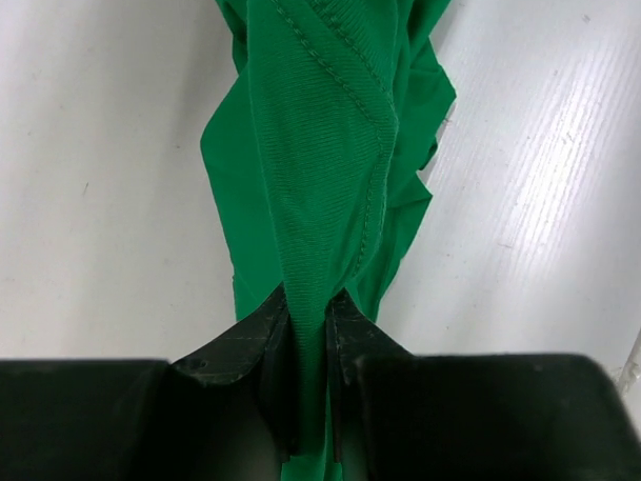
1. I'd like the distance from the camera to the surface at x=459, y=147. (Unit: inches)
Roughly 11.7 inches
2. Are the camera and the surface at x=63, y=41 separated by more than 21 inches? Write 1 for yes and 0 for no.
0
3. checking depth order, the surface at x=55, y=94 or the surface at x=278, y=301 nearer the camera?
The surface at x=278, y=301
